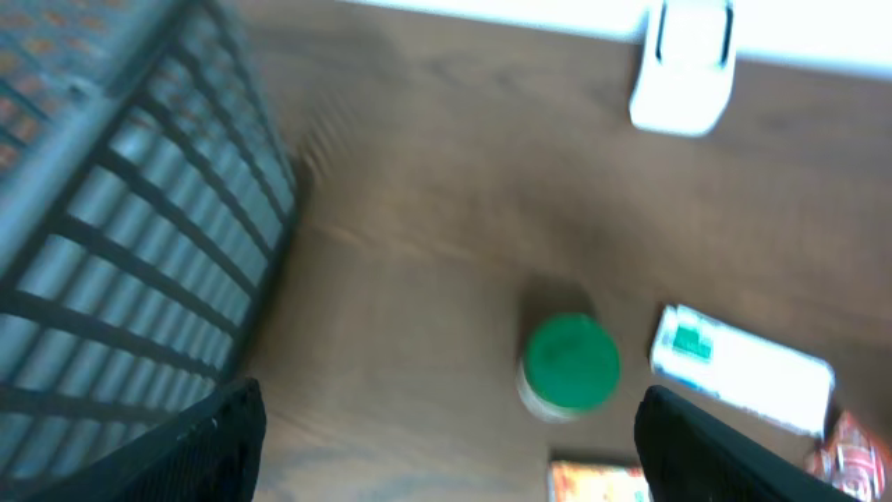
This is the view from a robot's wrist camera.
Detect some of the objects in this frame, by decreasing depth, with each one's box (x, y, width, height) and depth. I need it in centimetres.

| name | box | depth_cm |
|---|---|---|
| white plastic object | [630, 0, 106, 137] | 44.0 |
| white plastic object | [651, 305, 184, 133] | 36.0 |
| red plastic packet | [806, 411, 83, 91] | 33.9 |
| green-capped bottle | [517, 314, 103, 109] | 31.6 |
| gray plastic basket | [0, 0, 295, 498] | 23.0 |

